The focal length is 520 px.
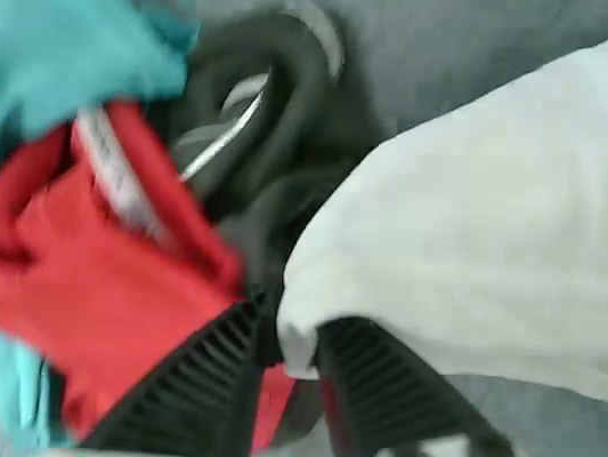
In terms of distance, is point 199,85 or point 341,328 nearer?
point 341,328

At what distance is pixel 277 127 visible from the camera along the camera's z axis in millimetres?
219

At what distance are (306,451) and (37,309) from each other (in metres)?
0.135

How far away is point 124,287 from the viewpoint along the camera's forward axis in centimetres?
19.9

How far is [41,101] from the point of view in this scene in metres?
0.222

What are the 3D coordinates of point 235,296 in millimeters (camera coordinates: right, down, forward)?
(-26, 26, 202)

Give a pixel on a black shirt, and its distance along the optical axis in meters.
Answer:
(267, 107), 0.217 meters

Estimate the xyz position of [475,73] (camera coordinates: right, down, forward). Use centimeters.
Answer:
(7.7, -7.0, 23.2)

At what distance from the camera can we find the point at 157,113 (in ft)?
0.767

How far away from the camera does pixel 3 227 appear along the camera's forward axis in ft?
0.698

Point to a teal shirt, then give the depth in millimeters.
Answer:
[67, 39], 238 millimeters

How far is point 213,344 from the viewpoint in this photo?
0.365 feet

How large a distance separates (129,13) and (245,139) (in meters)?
0.091

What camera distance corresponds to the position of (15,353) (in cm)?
23.5

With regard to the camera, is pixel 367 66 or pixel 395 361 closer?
pixel 395 361

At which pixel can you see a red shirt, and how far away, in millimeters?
[84,279], 200 millimeters

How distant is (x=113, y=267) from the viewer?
19.7 centimetres

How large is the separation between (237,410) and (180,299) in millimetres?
106

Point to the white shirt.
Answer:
(495,233)

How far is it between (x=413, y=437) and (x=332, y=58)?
0.603ft
